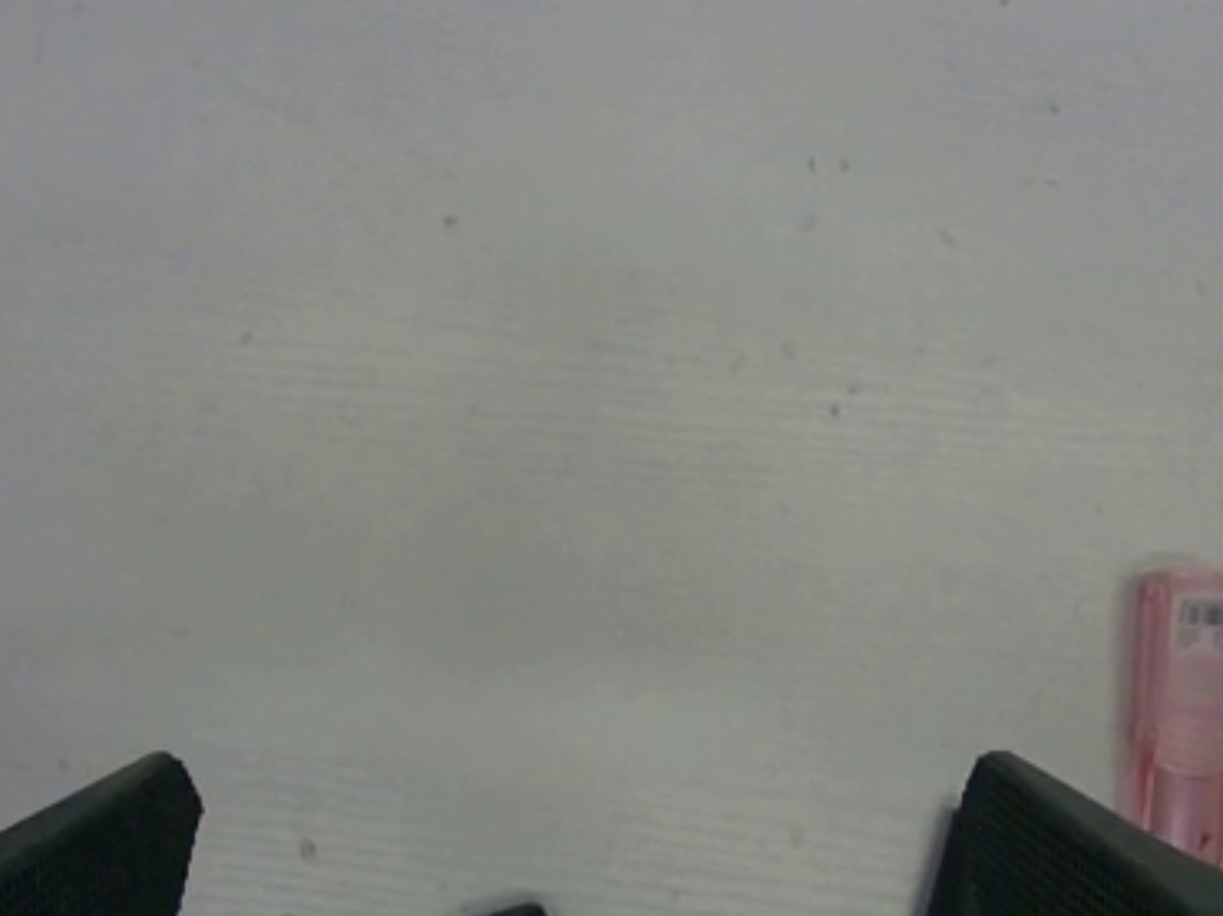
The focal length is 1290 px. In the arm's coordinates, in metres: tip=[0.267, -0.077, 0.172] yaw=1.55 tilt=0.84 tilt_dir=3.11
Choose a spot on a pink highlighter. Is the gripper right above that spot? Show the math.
Pink highlighter: at (1191, 616)
Going straight down, the gripper lands at: (579, 731)
Gap right in the picture ≈ 0.143 m
Gap up in the picture ≈ 0.028 m
Picture right, in the arm's axes = (cos(yaw), sin(yaw)) = (cos(1.55), sin(1.55)) = (0.021, 1.000)
Picture up, in the arm's axes = (-sin(yaw), cos(yaw)) = (-1.000, 0.021)
Move = gap right * picture right + gap up * picture up = 0.143 * (0.021, 1.000) + 0.028 * (-1.000, 0.021) = (-0.025, 0.144) m
New position = tip + move = (0.267, -0.077) + (-0.025, 0.144) = (0.242, 0.067) m
Length of the move = sqrt((-0.025)^2 + 0.144^2) = 0.146 m
Lined up (within 0.02 m)? 0.146 >= 0.02, so no
